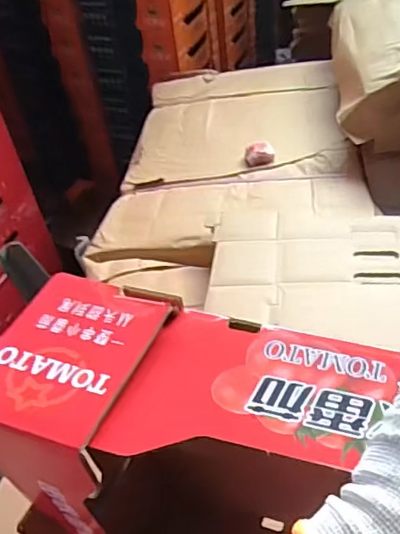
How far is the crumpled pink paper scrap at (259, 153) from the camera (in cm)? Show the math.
Endpoints: (244, 154), (275, 154)
Actual span ~ 6.1 cm
Span in pixels = 275 - 244 = 31 px
Focal length ~ 540 px
Depth = focal length * actual span / span in pixels = 540 * 6.1 / 31 = 106.3 cm
